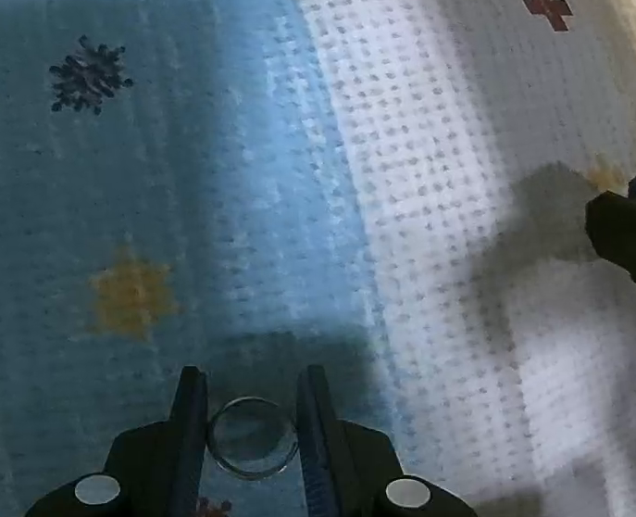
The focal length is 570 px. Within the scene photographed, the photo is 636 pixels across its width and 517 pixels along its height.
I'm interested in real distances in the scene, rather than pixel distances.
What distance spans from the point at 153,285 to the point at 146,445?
4.7 cm

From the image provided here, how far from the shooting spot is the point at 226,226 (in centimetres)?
13.4

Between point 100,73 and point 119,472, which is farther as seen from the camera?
point 100,73

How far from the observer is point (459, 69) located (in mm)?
152

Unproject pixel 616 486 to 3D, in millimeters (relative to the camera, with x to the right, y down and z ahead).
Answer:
(89, 66, 141)

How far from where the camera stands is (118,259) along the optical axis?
0.128 meters

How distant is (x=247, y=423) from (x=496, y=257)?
76 millimetres

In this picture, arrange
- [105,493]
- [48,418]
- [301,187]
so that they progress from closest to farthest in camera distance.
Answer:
[105,493] < [48,418] < [301,187]

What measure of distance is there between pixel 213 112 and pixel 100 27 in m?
0.042

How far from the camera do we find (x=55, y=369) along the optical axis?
0.120 metres

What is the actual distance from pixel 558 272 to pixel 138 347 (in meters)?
0.111

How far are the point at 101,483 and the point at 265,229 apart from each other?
0.075 metres

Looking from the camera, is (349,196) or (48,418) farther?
(349,196)

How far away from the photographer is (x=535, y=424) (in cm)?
13.9

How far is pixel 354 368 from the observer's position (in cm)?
13.4

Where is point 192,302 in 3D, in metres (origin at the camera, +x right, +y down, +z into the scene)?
(-0.029, 0.010, 0.130)

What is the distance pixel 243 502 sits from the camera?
12.3cm

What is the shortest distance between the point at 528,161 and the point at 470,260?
1.38 inches

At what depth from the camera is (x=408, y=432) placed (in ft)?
0.437

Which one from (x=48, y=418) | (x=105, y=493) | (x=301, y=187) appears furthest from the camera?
(x=301, y=187)

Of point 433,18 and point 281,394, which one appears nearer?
point 281,394

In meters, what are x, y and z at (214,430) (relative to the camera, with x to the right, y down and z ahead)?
(-0.023, 0.039, 0.124)

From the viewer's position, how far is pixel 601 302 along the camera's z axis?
5.84 inches
